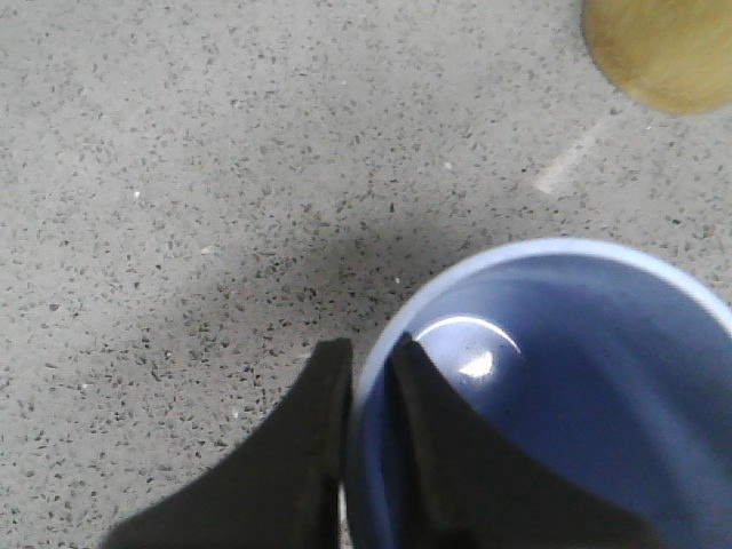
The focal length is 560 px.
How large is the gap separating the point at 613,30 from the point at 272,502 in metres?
0.21

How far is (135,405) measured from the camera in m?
0.21

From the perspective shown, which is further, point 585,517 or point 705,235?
point 705,235

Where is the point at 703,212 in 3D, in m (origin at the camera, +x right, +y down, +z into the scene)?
(0.133, -0.015, 0.224)

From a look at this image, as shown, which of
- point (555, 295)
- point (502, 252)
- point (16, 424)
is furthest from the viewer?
point (16, 424)

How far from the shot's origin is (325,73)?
23.0 centimetres

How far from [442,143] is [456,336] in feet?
0.27

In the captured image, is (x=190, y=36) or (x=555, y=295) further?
(x=190, y=36)

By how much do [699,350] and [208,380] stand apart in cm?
15.9

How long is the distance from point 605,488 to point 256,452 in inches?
4.23

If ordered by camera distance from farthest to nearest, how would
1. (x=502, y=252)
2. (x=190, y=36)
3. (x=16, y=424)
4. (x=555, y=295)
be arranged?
1. (x=190, y=36)
2. (x=16, y=424)
3. (x=555, y=295)
4. (x=502, y=252)

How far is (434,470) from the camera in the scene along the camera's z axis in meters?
0.07

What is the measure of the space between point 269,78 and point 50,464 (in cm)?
16.6

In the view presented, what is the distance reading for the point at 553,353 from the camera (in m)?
0.17

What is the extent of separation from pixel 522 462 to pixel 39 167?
0.22m

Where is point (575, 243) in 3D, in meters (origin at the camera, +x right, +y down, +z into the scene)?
(0.043, -0.001, 0.116)

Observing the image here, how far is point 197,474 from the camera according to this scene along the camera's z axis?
0.20 metres

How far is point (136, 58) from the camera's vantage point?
22.9cm

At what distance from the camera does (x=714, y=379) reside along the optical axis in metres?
0.12

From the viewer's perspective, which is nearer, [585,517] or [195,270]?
[585,517]

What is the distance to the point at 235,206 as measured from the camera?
22.0cm

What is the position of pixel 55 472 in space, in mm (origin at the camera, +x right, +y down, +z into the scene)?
(-111, 80, 202)

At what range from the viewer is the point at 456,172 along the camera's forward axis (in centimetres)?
22.4
